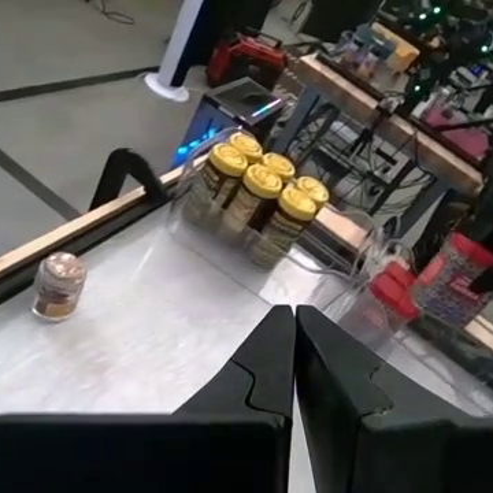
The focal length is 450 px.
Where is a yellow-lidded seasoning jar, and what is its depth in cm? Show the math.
Pixel: (260, 186)
Endpoints: (226, 238), (270, 170)
Size in pixels = √((270 − 226)² + (238 − 170)²) = 81 px
Real size ≈ 10.3 cm
Depth = focal length × real size / size in pixels = 450 × 10.3 / 81 = 57.2 cm
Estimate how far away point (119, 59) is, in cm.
292.0
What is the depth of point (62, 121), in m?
2.142
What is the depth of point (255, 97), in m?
1.977
